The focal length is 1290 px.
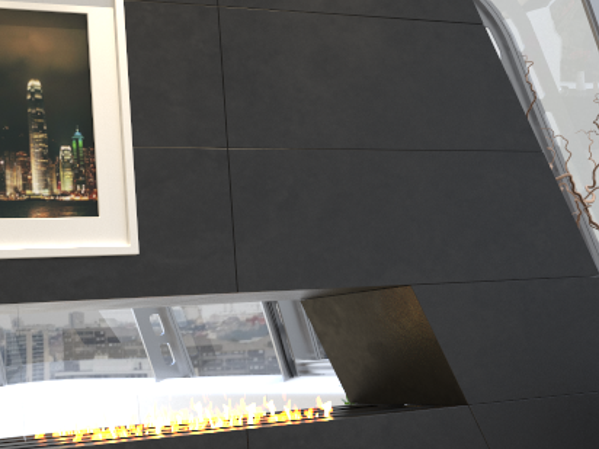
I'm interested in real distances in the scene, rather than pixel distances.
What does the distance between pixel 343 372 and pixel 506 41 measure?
194 cm

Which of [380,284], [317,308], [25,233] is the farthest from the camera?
[317,308]

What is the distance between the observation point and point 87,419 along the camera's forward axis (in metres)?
3.75

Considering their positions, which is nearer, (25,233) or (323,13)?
(25,233)

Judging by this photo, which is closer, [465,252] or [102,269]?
[102,269]

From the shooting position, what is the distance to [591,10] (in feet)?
19.2

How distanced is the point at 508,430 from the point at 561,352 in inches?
13.8

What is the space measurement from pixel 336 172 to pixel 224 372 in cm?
75

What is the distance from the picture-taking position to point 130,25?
3758 mm

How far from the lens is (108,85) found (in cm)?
369

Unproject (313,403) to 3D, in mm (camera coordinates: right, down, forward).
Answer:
(44, 572, 4116)

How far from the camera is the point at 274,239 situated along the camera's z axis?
154 inches

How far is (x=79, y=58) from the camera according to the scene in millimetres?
3661

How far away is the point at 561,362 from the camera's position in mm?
4382

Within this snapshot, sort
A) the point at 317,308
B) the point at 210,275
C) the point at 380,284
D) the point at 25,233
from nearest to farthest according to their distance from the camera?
the point at 25,233, the point at 210,275, the point at 380,284, the point at 317,308

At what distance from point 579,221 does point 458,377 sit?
1.77 meters

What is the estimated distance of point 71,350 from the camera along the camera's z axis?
3.94 m

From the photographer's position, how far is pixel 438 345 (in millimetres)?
4153

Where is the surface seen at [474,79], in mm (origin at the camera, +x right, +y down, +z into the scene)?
(588, -488, 4343)

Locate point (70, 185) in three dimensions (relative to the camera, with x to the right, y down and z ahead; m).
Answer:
(-0.64, -0.11, 3.61)

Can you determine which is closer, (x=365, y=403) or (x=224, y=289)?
(x=224, y=289)

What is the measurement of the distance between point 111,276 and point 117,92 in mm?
531

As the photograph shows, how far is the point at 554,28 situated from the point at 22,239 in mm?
3078
